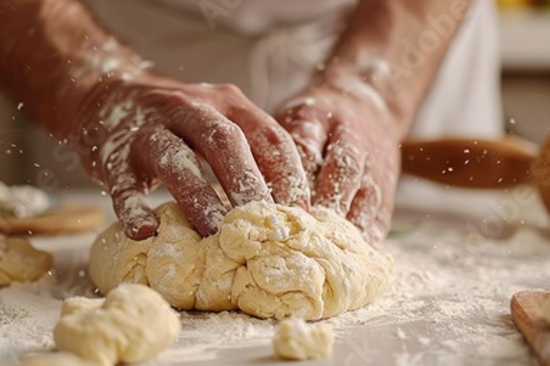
Operator: i need the depth for the kneaded dough at (250, 263)
Give it in centimetres.
Robot: about 101.8 centimeters
Operator: Which is nearer to the camera, would you say: the spot at (224, 244) or the spot at (88, 102)?
Robot: the spot at (224, 244)
Operator: Tell me the distance between the spot at (121, 86) and the kneaded dough at (250, 263). Give it in centimetres.
Robot: about 23.0 centimeters
Operator: Where along the depth axis is the spot at (355, 195), counting from the camera? Give it in centimetres.
Robot: about 113.9 centimeters
Operator: Camera-to-spot at (121, 86) range? Give it in centimetres.
Robot: about 115.4 centimeters
Operator: What is the Euclidean distance between the spot at (355, 195) and the spot at (88, 102)? Give it in centimetres.
Robot: about 25.1 centimeters
